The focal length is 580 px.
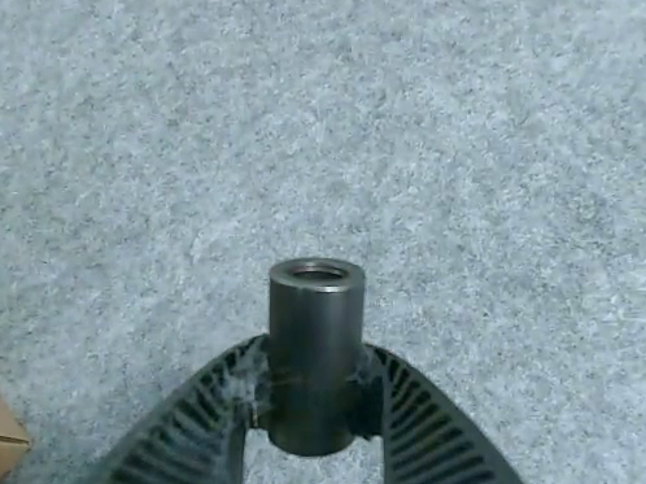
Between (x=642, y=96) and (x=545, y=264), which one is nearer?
(x=545, y=264)

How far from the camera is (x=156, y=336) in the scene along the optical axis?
24.5 centimetres

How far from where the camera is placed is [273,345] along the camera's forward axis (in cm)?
11.3

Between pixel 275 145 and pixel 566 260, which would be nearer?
pixel 566 260

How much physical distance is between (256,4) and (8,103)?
0.138 metres

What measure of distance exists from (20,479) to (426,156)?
0.210m

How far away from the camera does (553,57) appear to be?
0.268 meters

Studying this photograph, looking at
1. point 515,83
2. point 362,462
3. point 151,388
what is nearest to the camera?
point 362,462

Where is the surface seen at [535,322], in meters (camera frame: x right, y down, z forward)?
(0.081, 0.031, 0.222)

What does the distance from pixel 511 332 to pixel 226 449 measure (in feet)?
0.508

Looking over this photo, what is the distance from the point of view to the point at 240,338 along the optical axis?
239mm

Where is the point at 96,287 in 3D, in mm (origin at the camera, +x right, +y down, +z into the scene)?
(-98, 20, 259)

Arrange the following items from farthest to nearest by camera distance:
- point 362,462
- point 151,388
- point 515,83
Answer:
1. point 515,83
2. point 151,388
3. point 362,462

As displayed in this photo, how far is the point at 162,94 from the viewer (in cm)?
29.6

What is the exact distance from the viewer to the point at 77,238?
271 mm

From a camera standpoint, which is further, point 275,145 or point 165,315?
point 275,145

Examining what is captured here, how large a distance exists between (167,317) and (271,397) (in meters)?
0.144

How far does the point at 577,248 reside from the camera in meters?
0.231

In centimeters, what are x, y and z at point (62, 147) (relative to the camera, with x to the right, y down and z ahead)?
(-12.7, -4.6, 29.3)

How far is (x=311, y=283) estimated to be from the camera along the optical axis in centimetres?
10.8

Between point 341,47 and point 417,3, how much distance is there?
0.045 meters

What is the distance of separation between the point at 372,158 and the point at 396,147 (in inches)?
0.47

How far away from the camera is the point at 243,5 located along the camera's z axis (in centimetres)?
31.1
